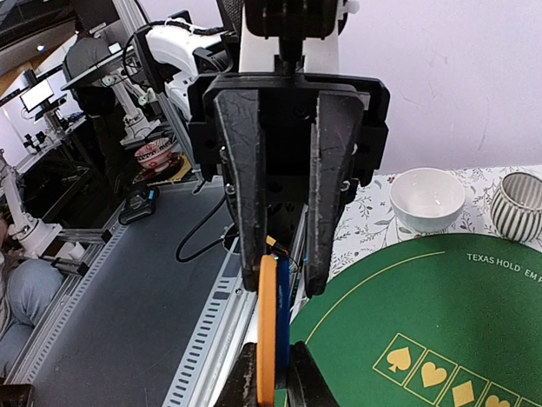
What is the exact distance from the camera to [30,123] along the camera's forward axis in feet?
8.650

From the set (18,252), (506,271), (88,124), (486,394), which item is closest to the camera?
(486,394)

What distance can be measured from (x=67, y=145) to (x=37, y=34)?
245.7cm

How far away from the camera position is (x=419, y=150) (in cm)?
56.7

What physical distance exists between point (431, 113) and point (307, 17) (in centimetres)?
52.1

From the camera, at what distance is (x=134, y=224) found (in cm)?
70.2

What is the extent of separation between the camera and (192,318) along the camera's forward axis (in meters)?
0.430

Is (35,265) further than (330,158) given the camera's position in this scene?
Yes

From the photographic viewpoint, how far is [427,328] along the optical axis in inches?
12.10

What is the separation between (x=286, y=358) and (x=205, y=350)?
0.358 metres

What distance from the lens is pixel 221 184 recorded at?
28.07 inches

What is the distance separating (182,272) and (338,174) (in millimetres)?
472

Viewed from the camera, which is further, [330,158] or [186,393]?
[186,393]

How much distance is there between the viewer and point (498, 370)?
230 millimetres

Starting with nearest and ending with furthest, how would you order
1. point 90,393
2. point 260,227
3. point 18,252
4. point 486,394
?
point 260,227
point 486,394
point 90,393
point 18,252

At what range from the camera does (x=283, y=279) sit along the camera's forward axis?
90 mm

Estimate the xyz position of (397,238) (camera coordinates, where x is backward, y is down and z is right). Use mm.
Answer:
(-432, 55, 197)

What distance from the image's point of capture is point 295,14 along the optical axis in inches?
3.85

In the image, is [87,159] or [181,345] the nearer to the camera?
[181,345]

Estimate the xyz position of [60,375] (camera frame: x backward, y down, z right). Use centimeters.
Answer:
(-39.0, 32.1, -39.3)

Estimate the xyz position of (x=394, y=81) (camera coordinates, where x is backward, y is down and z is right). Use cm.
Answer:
(-49.4, -23.0, 23.4)

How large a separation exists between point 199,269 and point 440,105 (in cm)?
55.5

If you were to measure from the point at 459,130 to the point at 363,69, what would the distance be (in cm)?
23.8
